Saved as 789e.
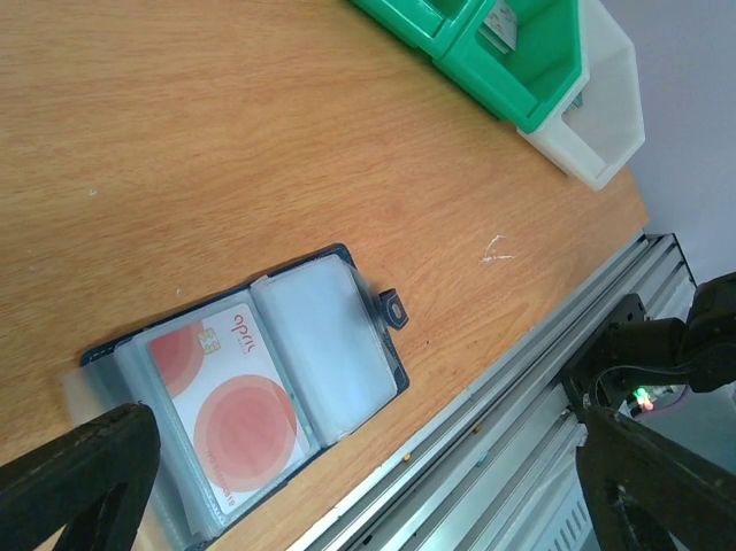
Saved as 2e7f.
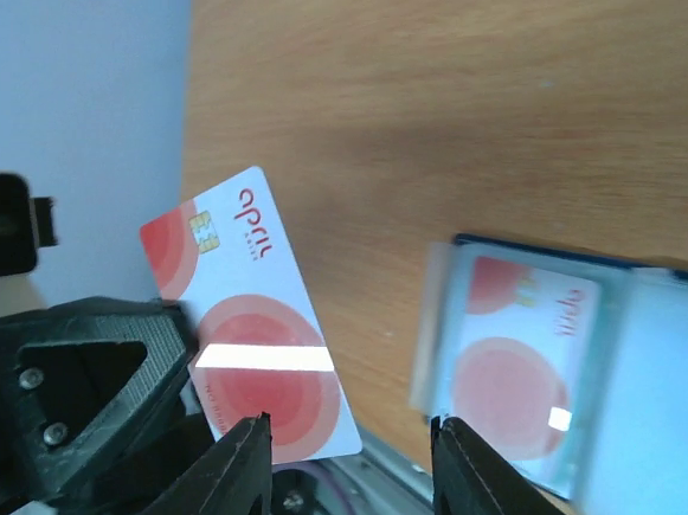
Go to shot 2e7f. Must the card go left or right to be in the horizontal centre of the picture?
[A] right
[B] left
[A]
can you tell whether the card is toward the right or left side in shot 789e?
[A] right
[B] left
[B]
